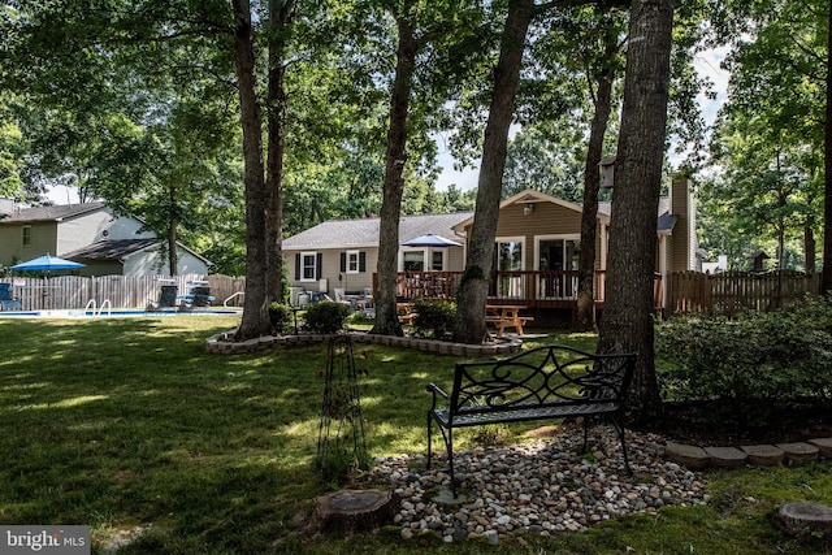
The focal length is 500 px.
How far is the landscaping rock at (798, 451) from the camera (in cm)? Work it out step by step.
Edges: (782, 453), (819, 450)
Actual size ≈ 26.3 cm
Apparent size = sqrt((819 - 782)^2 + (453 - 450)^2) = 37 px
Distance = focal length * actual size / apparent size = 500 * 26.3 / 37 = 355.4 cm
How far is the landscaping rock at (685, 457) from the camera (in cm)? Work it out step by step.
Edges: (664, 452), (710, 461)
Actual size ≈ 32.6 cm
Apparent size = sqrt((710 - 664)^2 + (461 - 452)^2) = 47 px
Distance = focal length * actual size / apparent size = 500 * 32.6 / 47 = 346.8 cm
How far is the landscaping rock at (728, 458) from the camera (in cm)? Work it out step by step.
Edges: (708, 456), (747, 456)
Actual size ≈ 26.8 cm
Apparent size = 747 - 708 = 39 px
Distance = focal length * actual size / apparent size = 500 * 26.8 / 39 = 343.6 cm
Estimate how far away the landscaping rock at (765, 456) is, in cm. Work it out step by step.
Edges: (745, 454), (784, 454)
Actual size ≈ 26.9 cm
Apparent size = 784 - 745 = 39 px
Distance = focal length * actual size / apparent size = 500 * 26.9 / 39 = 344.9 cm
